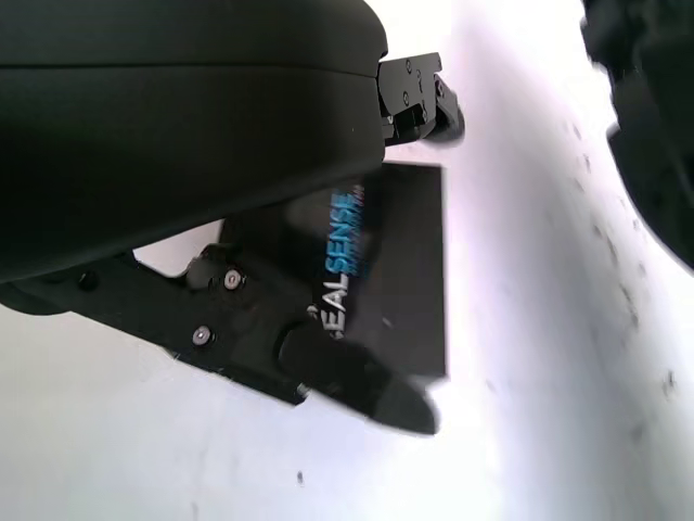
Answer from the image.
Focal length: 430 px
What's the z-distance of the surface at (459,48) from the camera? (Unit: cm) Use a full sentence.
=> Measured from the camera, the surface at (459,48) is 29.9 cm away.
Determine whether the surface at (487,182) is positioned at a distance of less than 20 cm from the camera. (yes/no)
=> no
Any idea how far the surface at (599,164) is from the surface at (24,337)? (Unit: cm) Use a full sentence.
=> distance from the surface at (599,164) to the surface at (24,337) is roughly 34.3 cm
